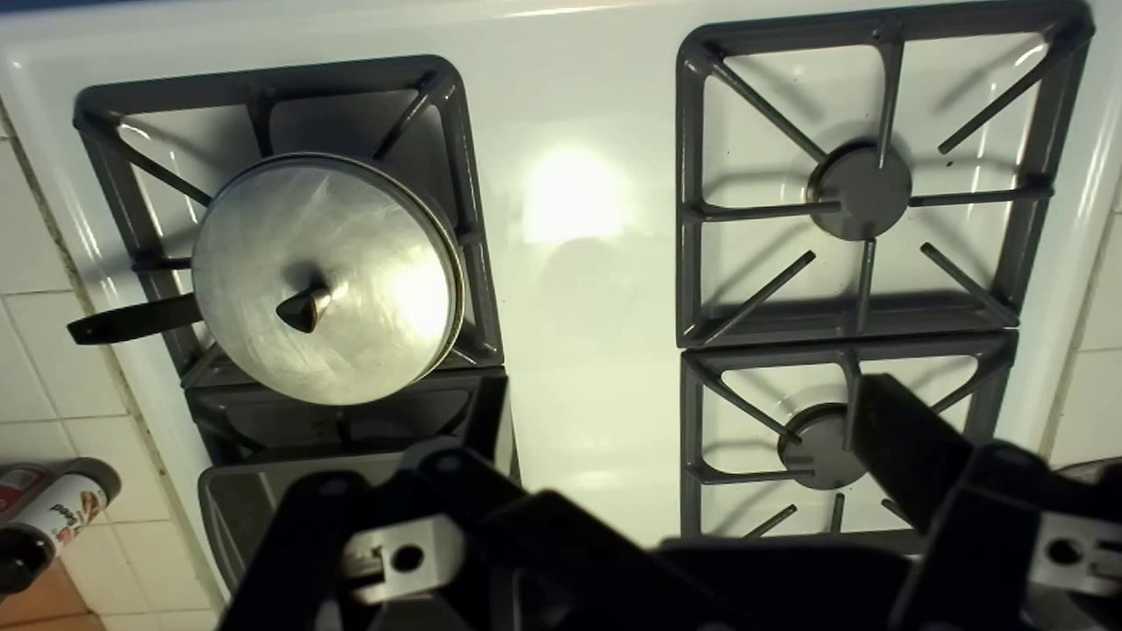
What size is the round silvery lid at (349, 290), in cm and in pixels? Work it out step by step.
True size ≈ 15.8 cm
Endpoints: (204, 221), (453, 339)
Apparent size = sqrt((453 - 204)^2 + (339 - 221)^2) = 276 px
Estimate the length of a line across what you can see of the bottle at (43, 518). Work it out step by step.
True size ≈ 4.3 cm
Endpoints: (28, 503), (68, 542)
Apparent size = sqrt((68 - 28)^2 + (542 - 503)^2) = 56 px
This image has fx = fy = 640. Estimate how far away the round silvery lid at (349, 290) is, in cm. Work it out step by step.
Depth = focal length * true size / apparent size = 640 * 15.8 / 276 = 36.6 cm
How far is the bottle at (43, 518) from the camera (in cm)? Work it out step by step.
Depth = focal length * true size / apparent size = 640 * 4.3 / 56 = 49.1 cm
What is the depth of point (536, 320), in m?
0.51
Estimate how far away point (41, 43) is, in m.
0.41
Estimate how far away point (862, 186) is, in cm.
45.2
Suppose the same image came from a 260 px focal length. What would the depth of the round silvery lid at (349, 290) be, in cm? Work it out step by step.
Depth = focal length * true size / apparent size = 260 * 15.8 / 276 = 14.9 cm
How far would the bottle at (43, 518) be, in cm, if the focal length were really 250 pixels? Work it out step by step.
Depth = focal length * true size / apparent size = 250 * 4.3 / 56 = 19.2 cm
